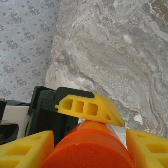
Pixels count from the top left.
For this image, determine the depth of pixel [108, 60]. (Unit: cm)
~35.4 cm
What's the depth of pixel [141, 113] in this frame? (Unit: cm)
~27.0 cm
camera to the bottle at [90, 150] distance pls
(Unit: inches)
~2.4 in
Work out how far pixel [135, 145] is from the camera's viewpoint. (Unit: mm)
~70 mm
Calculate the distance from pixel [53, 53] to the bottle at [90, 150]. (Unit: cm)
~61.9 cm
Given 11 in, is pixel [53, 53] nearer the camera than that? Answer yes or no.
no
